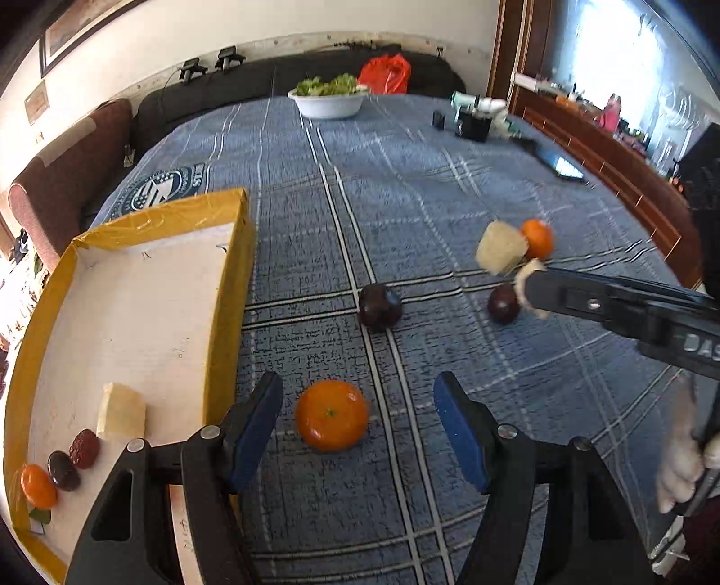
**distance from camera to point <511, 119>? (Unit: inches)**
19.5

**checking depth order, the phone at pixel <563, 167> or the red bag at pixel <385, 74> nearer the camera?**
phone

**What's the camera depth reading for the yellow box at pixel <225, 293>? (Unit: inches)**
5.5

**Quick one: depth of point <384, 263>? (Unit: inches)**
8.2

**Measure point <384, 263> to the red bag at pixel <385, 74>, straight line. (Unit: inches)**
40.8

